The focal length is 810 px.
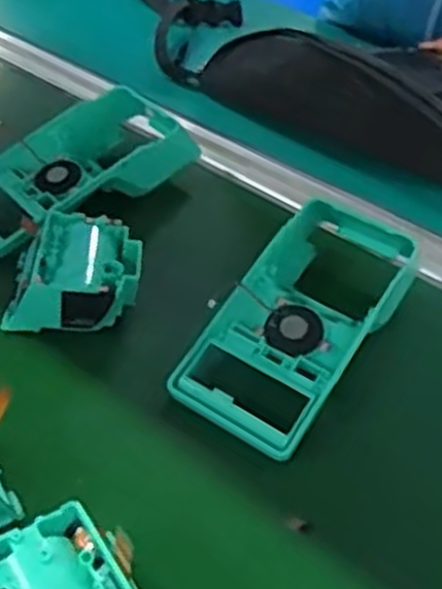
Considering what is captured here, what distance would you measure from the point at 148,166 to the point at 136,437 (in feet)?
0.69

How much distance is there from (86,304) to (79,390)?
52 millimetres

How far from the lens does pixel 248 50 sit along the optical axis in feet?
2.22

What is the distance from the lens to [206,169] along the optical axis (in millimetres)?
637

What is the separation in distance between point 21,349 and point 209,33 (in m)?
0.51

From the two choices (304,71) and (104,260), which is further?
(304,71)

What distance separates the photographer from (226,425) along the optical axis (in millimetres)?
460

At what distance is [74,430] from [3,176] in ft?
0.71

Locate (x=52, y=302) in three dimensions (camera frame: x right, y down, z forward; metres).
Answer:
(-0.101, 0.004, 0.484)

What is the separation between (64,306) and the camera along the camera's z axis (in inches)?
19.21

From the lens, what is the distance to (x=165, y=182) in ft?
2.06

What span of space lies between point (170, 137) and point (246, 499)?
266 millimetres

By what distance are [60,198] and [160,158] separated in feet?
0.27

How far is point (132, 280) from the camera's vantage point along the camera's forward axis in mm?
497

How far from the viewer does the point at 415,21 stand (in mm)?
814

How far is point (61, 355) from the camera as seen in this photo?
51.0 centimetres

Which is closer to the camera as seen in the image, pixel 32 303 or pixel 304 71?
pixel 32 303

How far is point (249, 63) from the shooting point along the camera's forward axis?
68.4 cm

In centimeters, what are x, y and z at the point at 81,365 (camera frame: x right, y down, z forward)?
(-8.7, 4.3, 51.1)

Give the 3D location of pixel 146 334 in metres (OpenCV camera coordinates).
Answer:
(-0.049, 0.025, 0.534)
